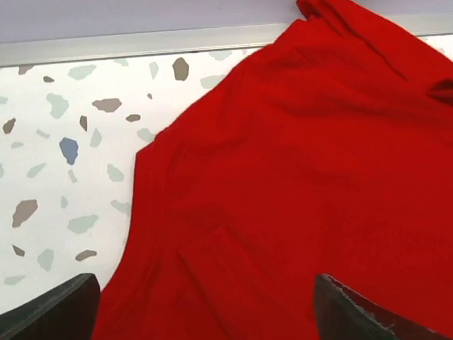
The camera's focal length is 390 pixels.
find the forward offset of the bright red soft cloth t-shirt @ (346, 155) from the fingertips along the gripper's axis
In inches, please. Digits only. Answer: 5.4
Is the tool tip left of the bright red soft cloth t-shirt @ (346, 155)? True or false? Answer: True.
